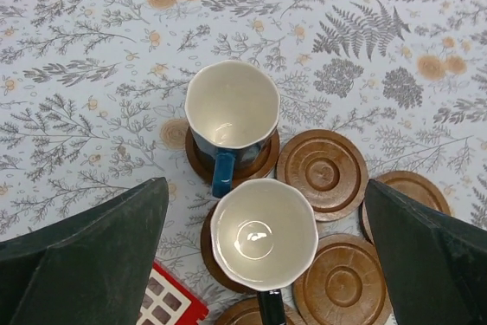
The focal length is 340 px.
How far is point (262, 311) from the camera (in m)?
0.26
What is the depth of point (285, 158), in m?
0.39
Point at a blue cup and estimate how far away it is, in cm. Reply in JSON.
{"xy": [233, 100], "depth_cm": 32.8}
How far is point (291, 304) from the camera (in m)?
0.35
